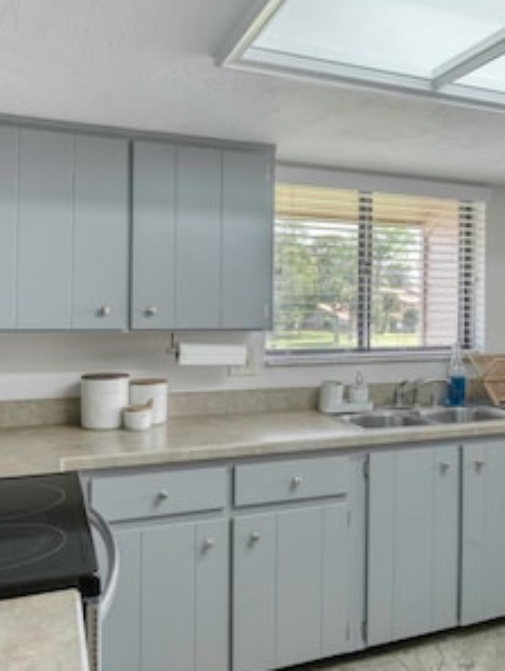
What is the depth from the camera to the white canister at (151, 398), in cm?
268.0
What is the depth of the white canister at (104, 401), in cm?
259.8
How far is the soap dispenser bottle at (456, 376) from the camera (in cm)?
340.4
